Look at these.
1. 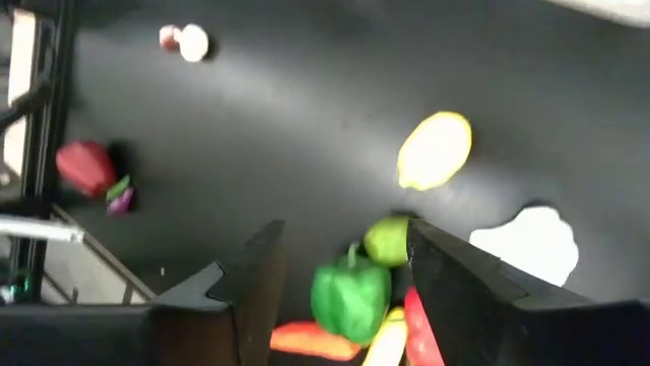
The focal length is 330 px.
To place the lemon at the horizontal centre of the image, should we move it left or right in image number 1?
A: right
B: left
B
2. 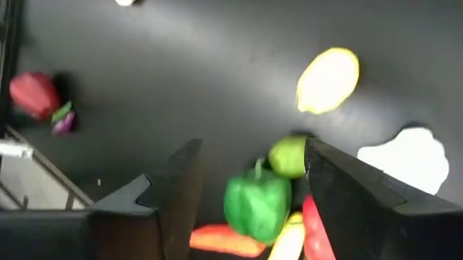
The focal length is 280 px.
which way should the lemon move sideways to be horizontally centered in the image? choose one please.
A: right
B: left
B
